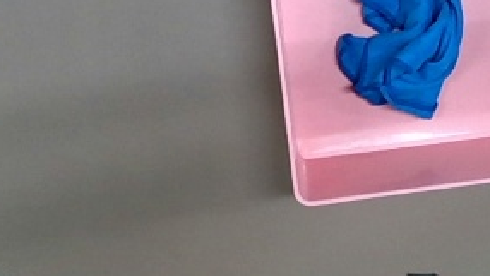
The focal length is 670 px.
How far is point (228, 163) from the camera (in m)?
0.654
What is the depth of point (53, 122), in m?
0.647
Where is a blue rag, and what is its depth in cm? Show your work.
Pixel: (400, 66)
Edges: (364, 8), (459, 42)
Size in the image = sqrt((459 - 364)^2 + (42 - 8)^2) = 101 px
Real size: about 9.2 cm
Distance from the camera = focal length * real size / size in the image = 670 * 9.2 / 101 = 61.0 cm
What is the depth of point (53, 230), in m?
0.661
